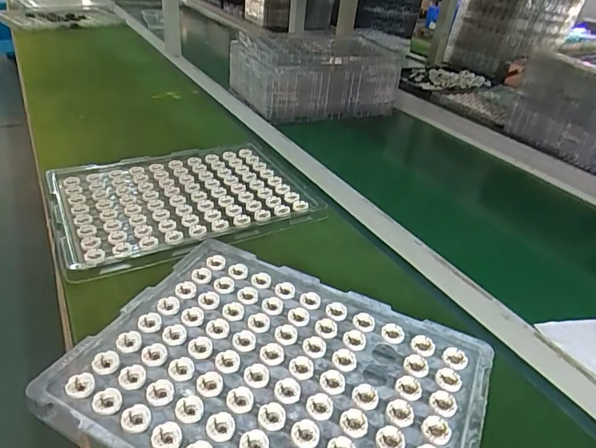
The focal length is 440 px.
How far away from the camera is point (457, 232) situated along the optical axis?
4.475ft

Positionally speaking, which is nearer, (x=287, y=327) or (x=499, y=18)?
(x=287, y=327)

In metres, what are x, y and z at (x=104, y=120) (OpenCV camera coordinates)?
(-0.461, -0.245, 1.040)

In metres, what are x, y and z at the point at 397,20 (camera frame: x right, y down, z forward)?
(0.463, -0.940, 2.025)

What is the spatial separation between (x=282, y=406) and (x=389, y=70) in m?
0.859

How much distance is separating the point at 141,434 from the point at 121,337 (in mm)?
103

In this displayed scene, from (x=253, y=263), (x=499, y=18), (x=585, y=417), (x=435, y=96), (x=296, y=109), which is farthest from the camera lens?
(x=499, y=18)

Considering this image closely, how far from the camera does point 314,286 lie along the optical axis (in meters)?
0.491

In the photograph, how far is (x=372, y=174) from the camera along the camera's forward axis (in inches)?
45.49

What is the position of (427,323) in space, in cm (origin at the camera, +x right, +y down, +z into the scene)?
(13.4, 10.3, 45.2)

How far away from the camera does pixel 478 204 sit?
128.4cm

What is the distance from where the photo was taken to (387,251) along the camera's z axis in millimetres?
585

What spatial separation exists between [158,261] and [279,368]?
21.3 centimetres

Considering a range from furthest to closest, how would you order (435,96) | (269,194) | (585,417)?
1. (435,96)
2. (269,194)
3. (585,417)

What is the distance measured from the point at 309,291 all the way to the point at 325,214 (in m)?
0.171

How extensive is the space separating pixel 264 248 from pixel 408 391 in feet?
0.850

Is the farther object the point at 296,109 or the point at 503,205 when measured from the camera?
the point at 503,205

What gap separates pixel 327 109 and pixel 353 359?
70.9 cm

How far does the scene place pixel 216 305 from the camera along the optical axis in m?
0.463

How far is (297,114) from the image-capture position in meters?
0.976

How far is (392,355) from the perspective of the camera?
1.396 feet

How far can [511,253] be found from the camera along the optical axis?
142.3 cm
